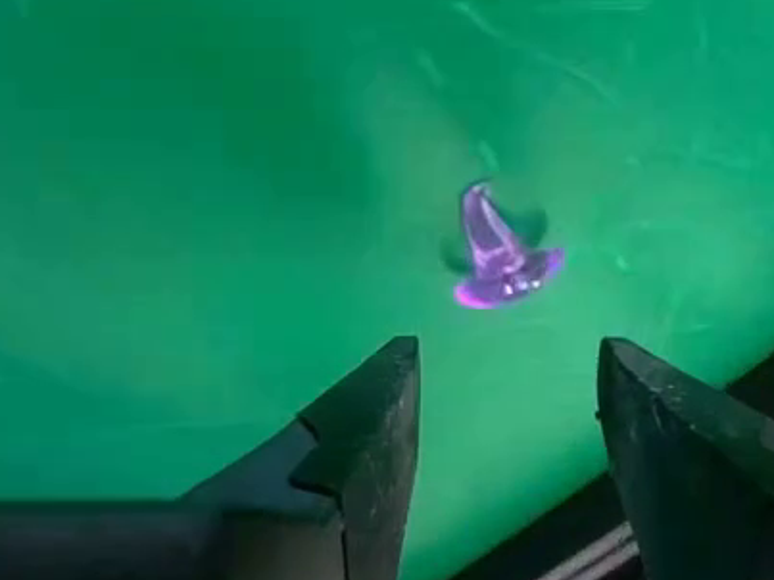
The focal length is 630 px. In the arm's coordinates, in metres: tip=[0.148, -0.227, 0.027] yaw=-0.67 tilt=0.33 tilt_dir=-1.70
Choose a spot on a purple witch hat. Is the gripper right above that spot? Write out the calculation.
Purple witch hat: pixel (513, 269)
Going straight down, the gripper lands at: (487, 257)
Error right in the picture ≈ 0.006 m
Error up in the picture ≈ -0.004 m
Picture right, in the arm's axes = (cos(yaw), sin(yaw)) = (cos(-0.67), sin(-0.67)) = (0.784, -0.621)
Picture up, in the arm's axes = (-sin(yaw), cos(yaw)) = (0.621, 0.784)
Move = error right × picture right + error up × picture up = 0.006 × (0.784, -0.621) + (-0.004) × (0.621, 0.784) = (0.002, -0.007) m
Target = tip + move = (0.148, -0.227) + (0.002, -0.007) = (0.150, -0.234) m
Length of the move = √(0.002² + (-0.007)²) = 0.007 m
Lined up (within 0.02 m)? 0.007 < 0.02, so yes
